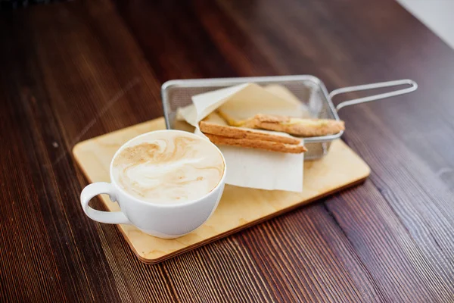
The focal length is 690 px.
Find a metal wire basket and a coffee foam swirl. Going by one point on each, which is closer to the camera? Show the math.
Metal wire basket: pixel (293, 84), depth ≈ 75.7 cm
Coffee foam swirl: pixel (168, 167), depth ≈ 57.6 cm
Compare the depths: 57.6 < 75.7
Answer: coffee foam swirl
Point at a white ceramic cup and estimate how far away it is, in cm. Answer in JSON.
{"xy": [151, 211], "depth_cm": 54.5}
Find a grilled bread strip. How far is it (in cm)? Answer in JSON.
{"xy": [289, 124], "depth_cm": 66.9}
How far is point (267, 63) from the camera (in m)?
0.823
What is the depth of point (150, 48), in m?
0.818
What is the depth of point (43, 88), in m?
0.743
